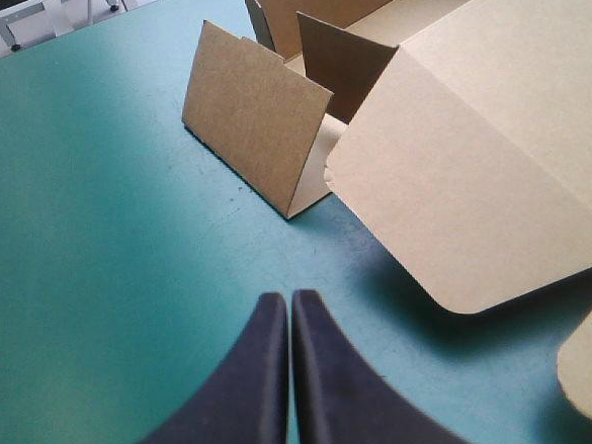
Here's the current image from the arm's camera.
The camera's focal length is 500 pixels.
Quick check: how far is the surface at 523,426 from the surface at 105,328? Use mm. about 259 millimeters
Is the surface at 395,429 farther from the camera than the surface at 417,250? no
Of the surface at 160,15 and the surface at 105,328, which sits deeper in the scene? the surface at 160,15
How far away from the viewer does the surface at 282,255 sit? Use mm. about 358 millimeters
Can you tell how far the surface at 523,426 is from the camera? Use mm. about 261 millimeters
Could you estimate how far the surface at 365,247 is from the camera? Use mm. about 349 millimeters
